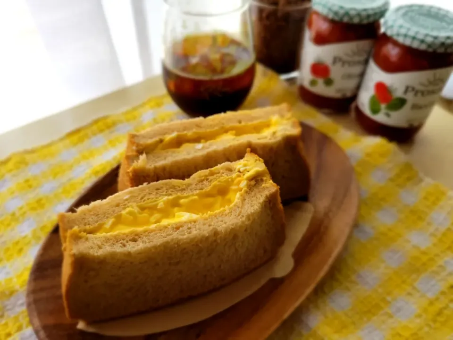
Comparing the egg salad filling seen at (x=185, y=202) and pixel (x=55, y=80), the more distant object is pixel (x=55, y=80).
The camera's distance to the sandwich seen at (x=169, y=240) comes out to 14 inches.
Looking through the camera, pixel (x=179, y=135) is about 16 inches away.
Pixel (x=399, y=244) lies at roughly 16 inches from the camera.
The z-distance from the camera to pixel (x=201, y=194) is 15 inches.
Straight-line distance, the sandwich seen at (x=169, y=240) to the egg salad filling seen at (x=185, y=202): 1 inch.
